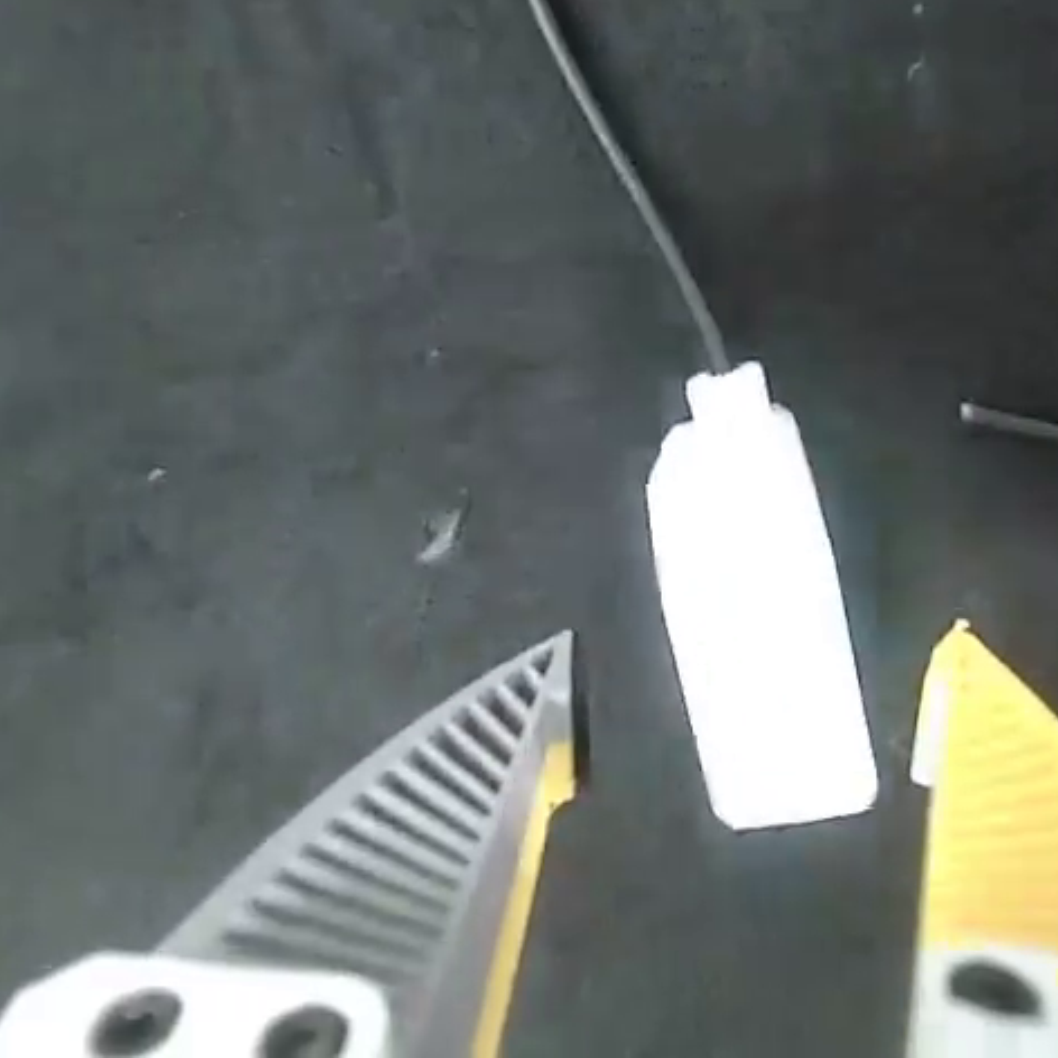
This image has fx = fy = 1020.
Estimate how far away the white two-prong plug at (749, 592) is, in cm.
12.4
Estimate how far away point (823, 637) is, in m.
0.118
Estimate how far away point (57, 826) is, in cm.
16.3
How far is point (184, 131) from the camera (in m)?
0.126
